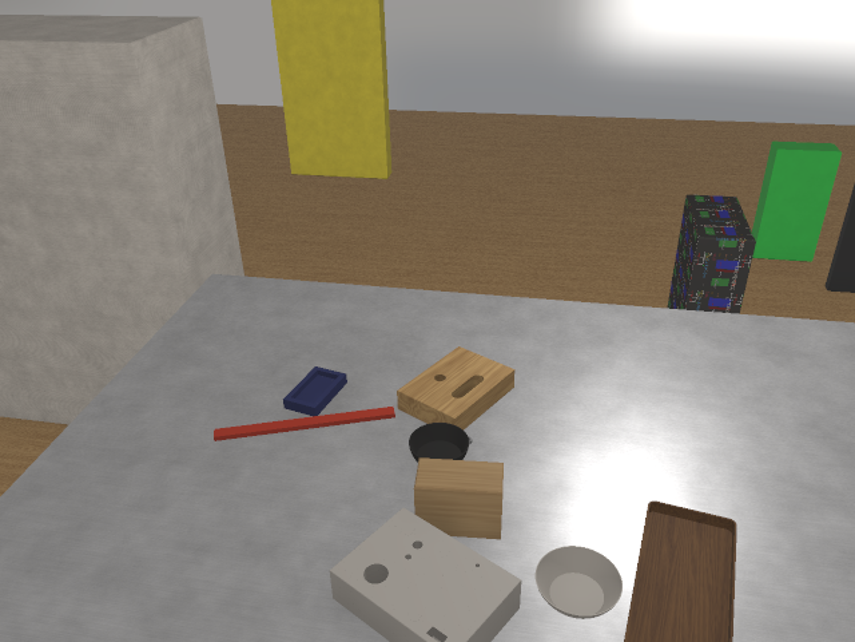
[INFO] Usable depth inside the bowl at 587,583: 2.2 cm
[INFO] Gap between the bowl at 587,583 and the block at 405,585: 1.6 cm
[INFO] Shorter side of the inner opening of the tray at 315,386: 3.5 cm
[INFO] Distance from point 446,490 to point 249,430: 31.2 cm
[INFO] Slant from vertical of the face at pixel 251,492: 90 deg
